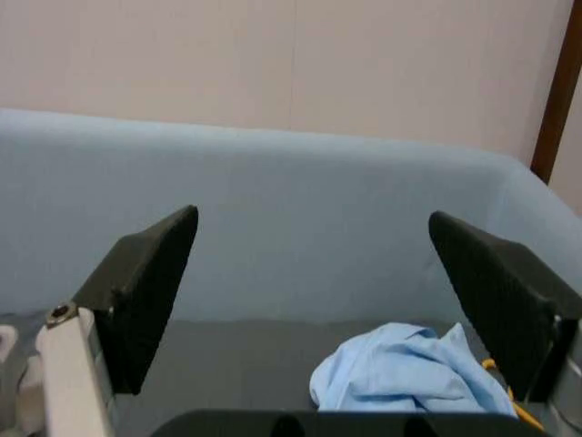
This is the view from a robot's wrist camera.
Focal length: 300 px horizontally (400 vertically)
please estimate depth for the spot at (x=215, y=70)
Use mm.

795 millimetres

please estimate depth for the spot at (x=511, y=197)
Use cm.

78.3 centimetres

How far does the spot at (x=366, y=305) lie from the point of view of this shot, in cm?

81.3 centimetres

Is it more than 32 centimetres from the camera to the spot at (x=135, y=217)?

yes

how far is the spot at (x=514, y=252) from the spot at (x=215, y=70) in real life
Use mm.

811 millimetres

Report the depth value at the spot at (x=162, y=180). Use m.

0.723 metres

